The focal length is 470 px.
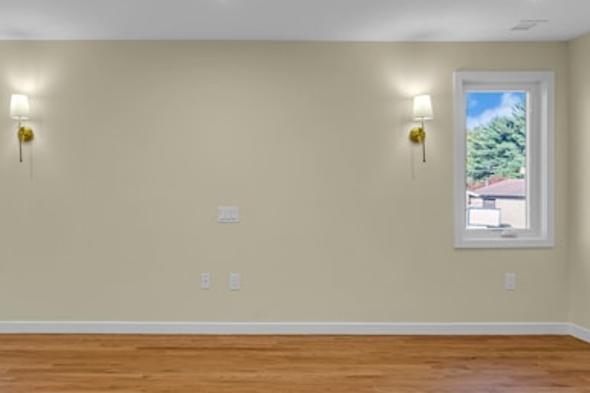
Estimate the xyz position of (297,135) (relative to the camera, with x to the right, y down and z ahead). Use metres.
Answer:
(0.00, -0.52, 4.05)

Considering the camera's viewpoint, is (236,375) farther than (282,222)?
No

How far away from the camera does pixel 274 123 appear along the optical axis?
4017 millimetres

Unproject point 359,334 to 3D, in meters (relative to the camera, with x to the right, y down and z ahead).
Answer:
(0.52, 1.16, 4.14)

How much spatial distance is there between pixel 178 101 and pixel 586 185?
3.43 m

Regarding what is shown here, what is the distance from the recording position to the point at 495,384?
3241mm

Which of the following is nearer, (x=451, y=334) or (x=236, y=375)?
(x=236, y=375)

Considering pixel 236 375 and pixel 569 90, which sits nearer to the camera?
pixel 236 375

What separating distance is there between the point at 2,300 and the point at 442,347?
3.61m

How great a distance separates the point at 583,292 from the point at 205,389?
129 inches

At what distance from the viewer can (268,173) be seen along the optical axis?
402cm

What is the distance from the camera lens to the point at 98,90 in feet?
12.4

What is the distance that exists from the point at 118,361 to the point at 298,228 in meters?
1.78

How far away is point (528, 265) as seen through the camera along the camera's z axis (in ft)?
14.5

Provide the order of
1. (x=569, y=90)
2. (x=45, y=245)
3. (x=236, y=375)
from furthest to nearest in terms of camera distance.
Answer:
1. (x=569, y=90)
2. (x=45, y=245)
3. (x=236, y=375)

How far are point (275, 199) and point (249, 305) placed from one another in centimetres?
93

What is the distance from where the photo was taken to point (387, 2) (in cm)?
326

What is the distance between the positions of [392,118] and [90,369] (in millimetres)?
3081

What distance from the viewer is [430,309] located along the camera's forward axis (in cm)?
426

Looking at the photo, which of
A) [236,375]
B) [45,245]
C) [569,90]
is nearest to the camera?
[236,375]

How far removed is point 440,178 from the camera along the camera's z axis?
425 centimetres

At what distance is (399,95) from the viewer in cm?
418

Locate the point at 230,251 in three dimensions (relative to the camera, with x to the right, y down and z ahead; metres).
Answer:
(-0.57, 0.47, 3.98)
